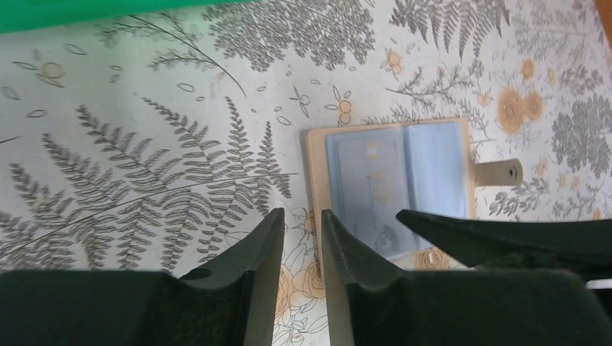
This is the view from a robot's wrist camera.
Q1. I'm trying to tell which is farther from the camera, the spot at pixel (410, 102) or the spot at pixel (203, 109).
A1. the spot at pixel (410, 102)

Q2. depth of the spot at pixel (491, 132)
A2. 11.5 in

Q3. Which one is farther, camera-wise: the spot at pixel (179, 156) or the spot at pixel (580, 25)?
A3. the spot at pixel (580, 25)

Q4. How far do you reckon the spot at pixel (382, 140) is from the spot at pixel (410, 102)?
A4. 1.8 in

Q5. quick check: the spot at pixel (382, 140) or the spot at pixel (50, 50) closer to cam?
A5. the spot at pixel (50, 50)

